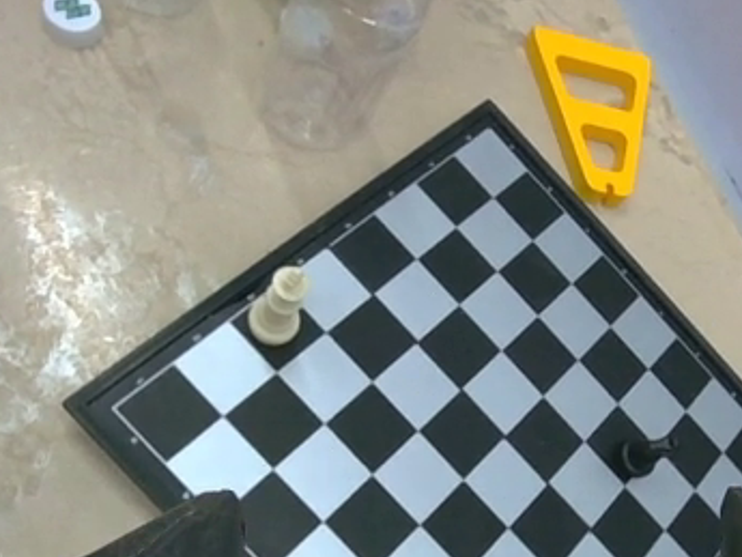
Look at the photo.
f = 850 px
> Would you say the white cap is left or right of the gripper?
left
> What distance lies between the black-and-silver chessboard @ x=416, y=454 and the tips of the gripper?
299 mm
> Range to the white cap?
450 mm
